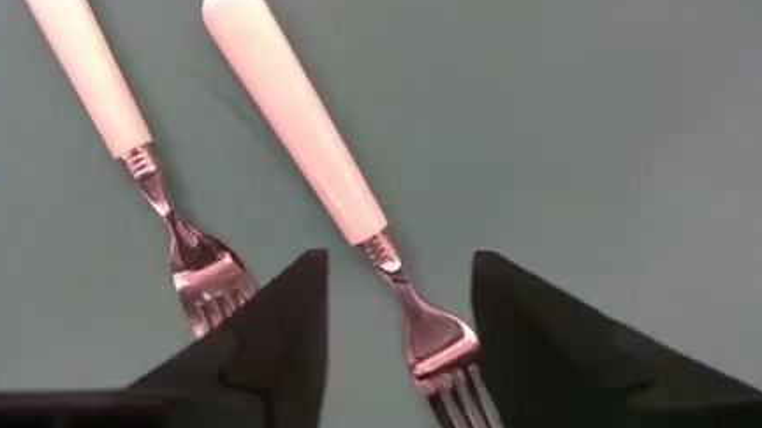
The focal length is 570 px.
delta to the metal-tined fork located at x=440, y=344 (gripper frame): Right 0.016 m / down 0.047 m / forward 0.041 m
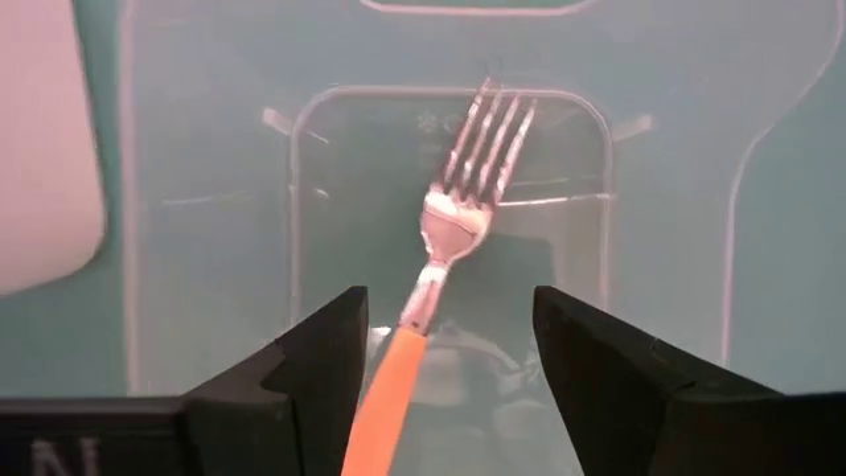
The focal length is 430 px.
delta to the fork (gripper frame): Right 0.007 m / up 0.017 m / forward 0.059 m
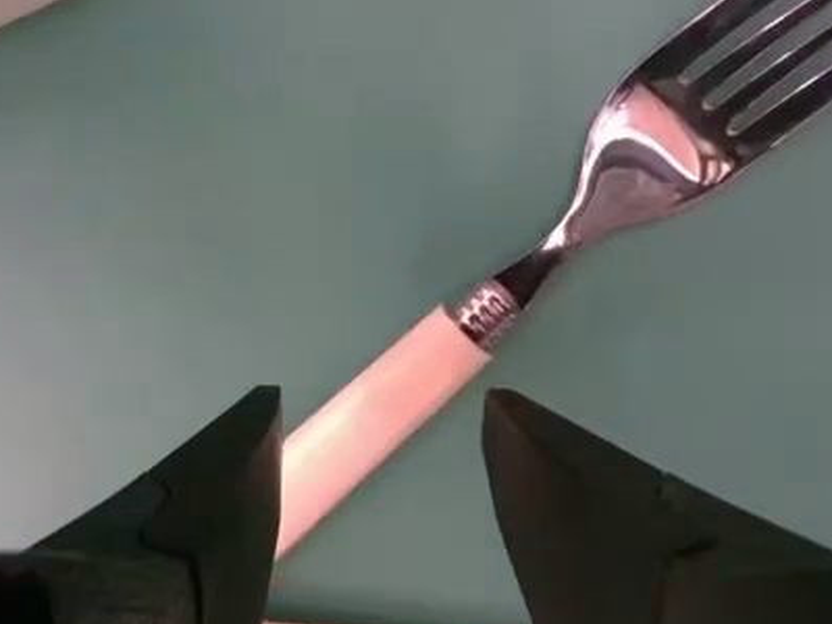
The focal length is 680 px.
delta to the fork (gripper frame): Right 0.043 m / up 0.044 m / forward 0.006 m
